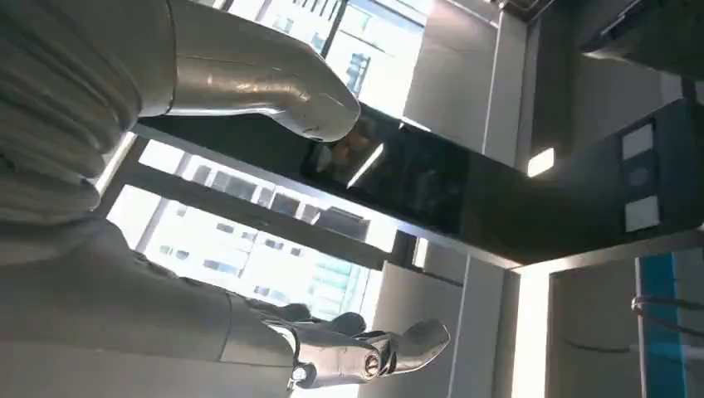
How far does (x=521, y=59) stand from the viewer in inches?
162.33

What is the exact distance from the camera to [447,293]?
286.1 cm

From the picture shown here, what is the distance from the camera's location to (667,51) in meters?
0.955

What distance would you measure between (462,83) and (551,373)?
10.133 feet

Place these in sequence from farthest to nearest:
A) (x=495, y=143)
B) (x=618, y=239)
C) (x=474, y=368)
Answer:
(x=495, y=143)
(x=474, y=368)
(x=618, y=239)

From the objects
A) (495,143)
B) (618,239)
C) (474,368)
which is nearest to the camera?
(618,239)

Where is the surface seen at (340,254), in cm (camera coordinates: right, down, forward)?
(-10.6, 45.3, 304.1)

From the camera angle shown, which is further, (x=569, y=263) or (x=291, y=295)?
(x=291, y=295)

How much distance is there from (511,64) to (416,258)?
2.568 metres

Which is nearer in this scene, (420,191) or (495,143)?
(420,191)

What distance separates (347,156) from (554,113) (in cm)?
390.1

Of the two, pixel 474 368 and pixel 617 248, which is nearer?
pixel 617 248

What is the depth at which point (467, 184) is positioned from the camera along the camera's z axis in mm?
516

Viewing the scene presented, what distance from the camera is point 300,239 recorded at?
2966 mm

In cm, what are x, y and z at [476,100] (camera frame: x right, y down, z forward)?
(133.7, -109.1, 387.1)

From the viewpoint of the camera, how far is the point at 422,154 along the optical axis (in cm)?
50.6

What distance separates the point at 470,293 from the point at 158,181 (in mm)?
2549

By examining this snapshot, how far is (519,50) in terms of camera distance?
163.44 inches

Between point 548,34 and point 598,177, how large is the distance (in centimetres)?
448.0

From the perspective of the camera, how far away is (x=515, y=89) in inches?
156.50

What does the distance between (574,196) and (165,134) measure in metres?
0.521

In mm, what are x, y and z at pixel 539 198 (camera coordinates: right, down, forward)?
(275, -4, 529)

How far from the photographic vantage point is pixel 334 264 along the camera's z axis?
9.986 ft
